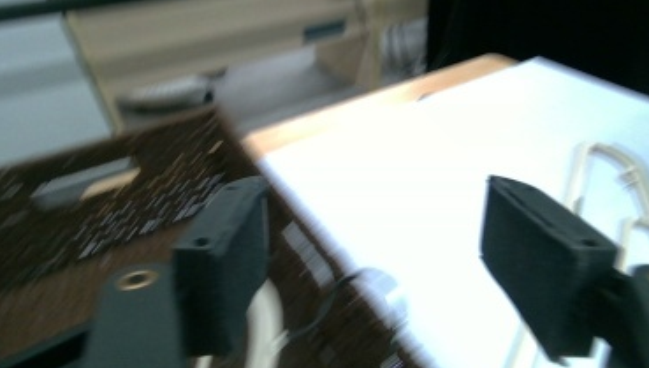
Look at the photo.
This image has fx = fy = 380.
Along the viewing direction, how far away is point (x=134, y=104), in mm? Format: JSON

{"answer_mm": 1839}

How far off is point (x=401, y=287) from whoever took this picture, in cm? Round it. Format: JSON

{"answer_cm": 34}

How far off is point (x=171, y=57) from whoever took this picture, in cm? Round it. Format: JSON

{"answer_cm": 137}

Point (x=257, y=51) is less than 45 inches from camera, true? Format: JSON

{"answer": false}

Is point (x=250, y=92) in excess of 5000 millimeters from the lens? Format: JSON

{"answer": false}

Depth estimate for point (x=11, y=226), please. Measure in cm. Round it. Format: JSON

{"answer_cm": 33}

